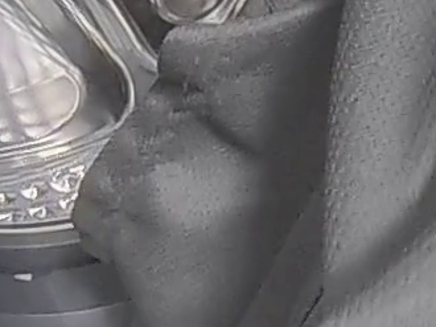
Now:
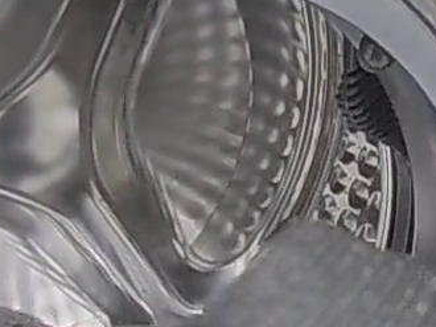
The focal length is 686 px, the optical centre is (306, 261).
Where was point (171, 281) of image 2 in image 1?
[145, 34]
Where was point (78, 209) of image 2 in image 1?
out of view
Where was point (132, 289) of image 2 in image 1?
[106, 42]
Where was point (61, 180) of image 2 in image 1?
out of view
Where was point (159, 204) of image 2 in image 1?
out of view
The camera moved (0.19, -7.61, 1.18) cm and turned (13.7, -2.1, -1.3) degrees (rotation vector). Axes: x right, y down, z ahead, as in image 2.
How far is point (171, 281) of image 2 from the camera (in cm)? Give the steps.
Match in image 1: (145, 34)
Lens distortion: too large to triangulate
Estimated depth: about 58.1 cm
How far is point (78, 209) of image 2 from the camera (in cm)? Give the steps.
Match in image 1: out of view, so can't triangulate
Estimated depth: about 50.1 cm
